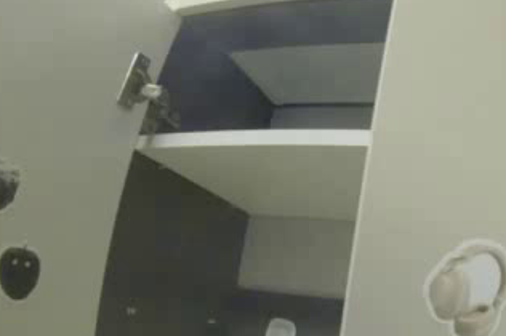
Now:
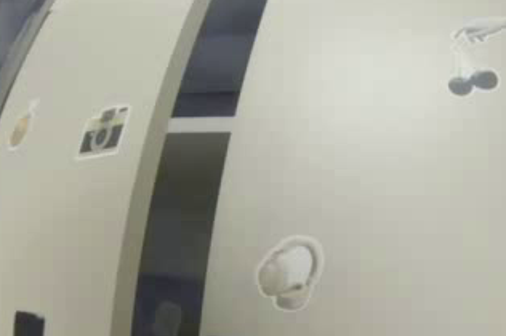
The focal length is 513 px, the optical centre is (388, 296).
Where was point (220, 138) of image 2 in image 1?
[353, 151]
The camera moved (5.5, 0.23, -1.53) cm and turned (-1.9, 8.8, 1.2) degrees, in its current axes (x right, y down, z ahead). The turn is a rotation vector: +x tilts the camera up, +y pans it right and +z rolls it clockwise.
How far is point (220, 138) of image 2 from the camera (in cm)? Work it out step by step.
Match in image 1: (353, 151)
Lens distortion: too large to triangulate
Depth ≈ 37.6 cm
